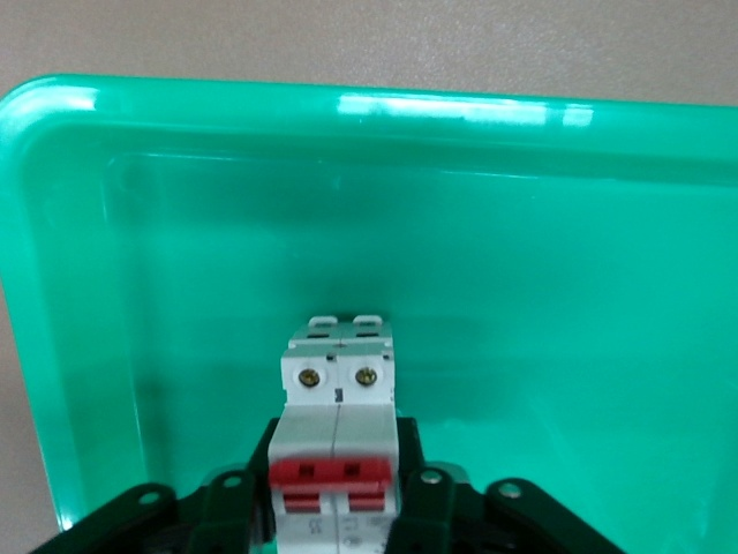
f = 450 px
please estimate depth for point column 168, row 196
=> 167 millimetres
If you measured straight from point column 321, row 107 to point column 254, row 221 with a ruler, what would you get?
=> 57 millimetres
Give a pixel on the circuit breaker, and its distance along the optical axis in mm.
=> column 339, row 429, 133 millimetres
